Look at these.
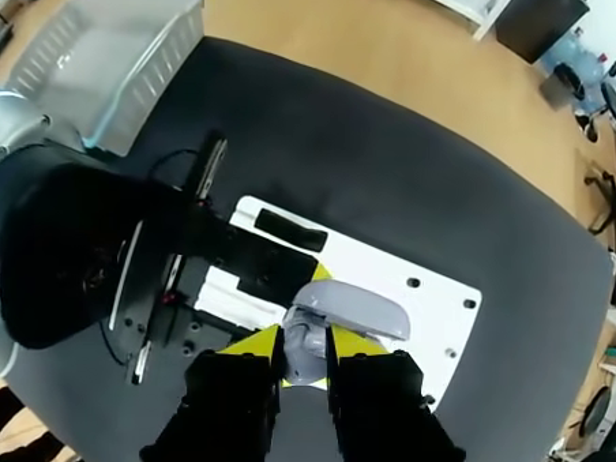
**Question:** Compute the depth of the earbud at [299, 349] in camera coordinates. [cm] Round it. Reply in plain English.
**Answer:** Estimated at 10 cm.

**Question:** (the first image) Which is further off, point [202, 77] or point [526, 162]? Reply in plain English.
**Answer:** My answer is point [526, 162].

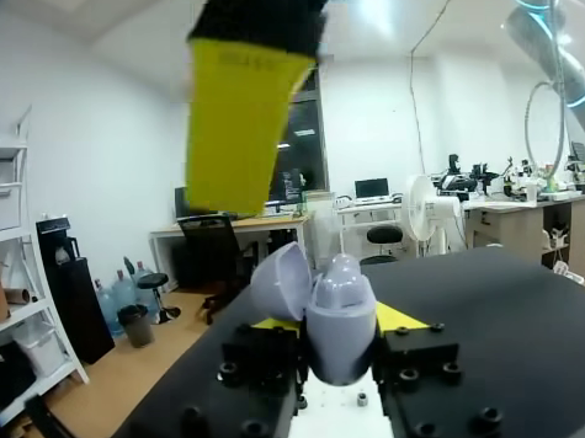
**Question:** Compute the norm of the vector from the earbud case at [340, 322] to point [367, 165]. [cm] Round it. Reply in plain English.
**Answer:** Roughly 272 cm in a straight line.

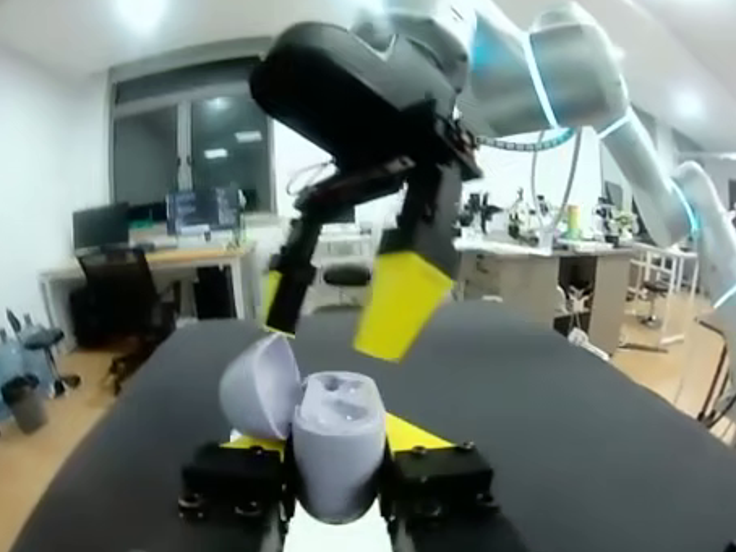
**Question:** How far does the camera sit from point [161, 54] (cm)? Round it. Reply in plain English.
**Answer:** 209 cm from the camera.

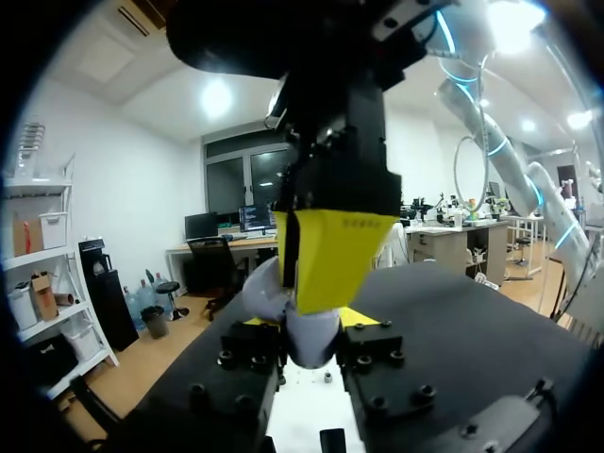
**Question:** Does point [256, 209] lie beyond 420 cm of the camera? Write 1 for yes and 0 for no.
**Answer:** 0

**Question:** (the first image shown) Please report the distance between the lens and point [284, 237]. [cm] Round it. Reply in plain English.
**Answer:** Around 27 cm.

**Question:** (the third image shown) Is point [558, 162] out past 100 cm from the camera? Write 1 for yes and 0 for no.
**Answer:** 1

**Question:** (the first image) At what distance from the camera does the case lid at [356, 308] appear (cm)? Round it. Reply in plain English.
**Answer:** That's 10 cm.

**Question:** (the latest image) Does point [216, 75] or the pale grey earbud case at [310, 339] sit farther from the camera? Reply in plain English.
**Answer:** Point [216, 75], I'd say.

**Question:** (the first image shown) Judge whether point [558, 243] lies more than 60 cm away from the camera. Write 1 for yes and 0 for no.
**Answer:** 0

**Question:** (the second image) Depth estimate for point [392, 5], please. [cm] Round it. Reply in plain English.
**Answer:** Around 151 cm.

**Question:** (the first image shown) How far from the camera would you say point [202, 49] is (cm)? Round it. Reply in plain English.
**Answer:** It's 32 cm away.

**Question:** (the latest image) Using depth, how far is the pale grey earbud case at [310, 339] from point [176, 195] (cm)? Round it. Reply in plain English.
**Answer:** Roughly 309 cm in a straight line.

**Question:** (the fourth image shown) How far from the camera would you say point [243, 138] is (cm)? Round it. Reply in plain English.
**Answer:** 283 cm.

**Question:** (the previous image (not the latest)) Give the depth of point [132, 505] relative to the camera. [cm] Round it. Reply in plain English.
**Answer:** About 18 cm.

